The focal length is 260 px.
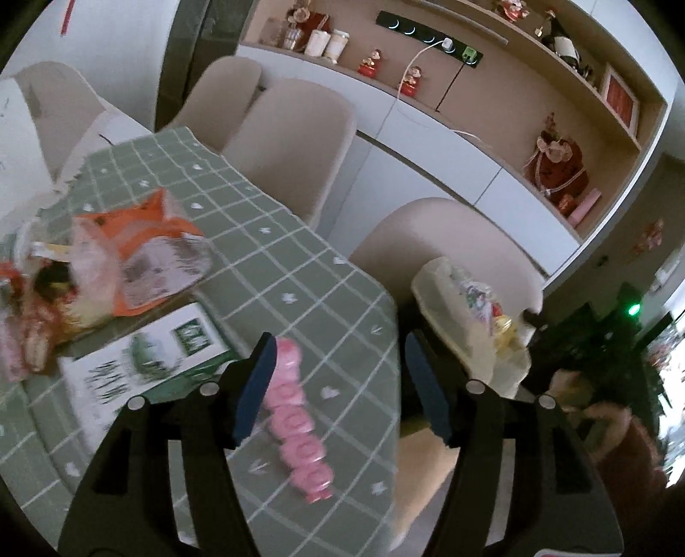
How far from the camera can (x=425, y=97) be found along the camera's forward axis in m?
0.887

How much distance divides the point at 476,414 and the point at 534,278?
462 mm

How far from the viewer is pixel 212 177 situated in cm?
36.6

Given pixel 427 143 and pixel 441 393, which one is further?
pixel 427 143

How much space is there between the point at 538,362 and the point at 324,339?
1.887 m

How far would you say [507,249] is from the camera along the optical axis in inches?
15.59

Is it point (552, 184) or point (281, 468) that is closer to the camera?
point (281, 468)

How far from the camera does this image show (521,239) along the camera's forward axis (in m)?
0.761

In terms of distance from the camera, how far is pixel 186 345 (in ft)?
0.575

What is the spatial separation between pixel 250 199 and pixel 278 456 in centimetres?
33.4

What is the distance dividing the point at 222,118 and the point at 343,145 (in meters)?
0.604

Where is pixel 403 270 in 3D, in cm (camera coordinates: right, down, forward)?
(9.6, -0.4, 39.5)

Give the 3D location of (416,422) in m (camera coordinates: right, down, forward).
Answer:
(0.128, 0.249, 0.375)

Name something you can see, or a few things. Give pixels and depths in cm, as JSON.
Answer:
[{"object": "table", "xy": [274, 266], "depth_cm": 30.3}]

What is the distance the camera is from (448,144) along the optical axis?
732mm

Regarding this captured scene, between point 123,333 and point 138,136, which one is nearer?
point 123,333

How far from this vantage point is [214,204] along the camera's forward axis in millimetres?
330

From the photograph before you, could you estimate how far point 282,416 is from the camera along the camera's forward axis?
0.179 meters
